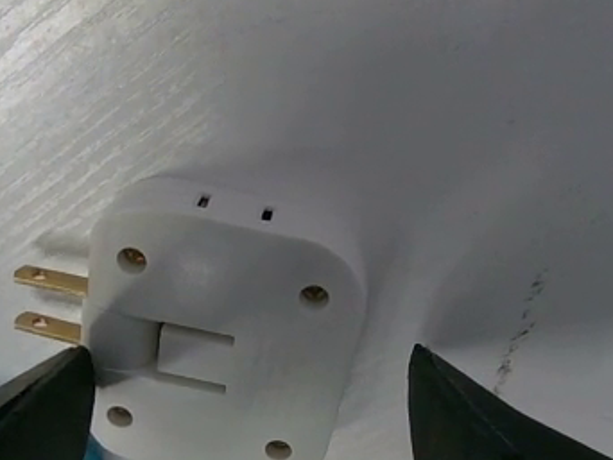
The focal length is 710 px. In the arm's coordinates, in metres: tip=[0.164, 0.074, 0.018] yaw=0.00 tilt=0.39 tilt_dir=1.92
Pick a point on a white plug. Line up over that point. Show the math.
White plug: pixel (224, 310)
Spot straight below the gripper: (246, 368)
Error right in the picture ≈ -0.004 m
Error up in the picture ≈ 0.015 m
Picture right, in the arm's axes = (cos(yaw), sin(yaw)) = (cos(0.00), sin(0.00)) = (1.000, 0.000)
Picture up, in the arm's axes = (-sin(yaw), cos(yaw)) = (0.000, 1.000)
Move = error right · picture right + error up · picture up = -0.004 · (1.000, 0.000) + 0.015 · (0.000, 1.000) = (-0.004, 0.015) m
Goal = tip + move = (0.164, 0.074) + (-0.004, 0.015) = (0.160, 0.089) m
Distance to move = √((-0.004)² + 0.015²) = 0.016 m
Lined up already (within 0.02 m)? 0.016 < 0.02, so yes
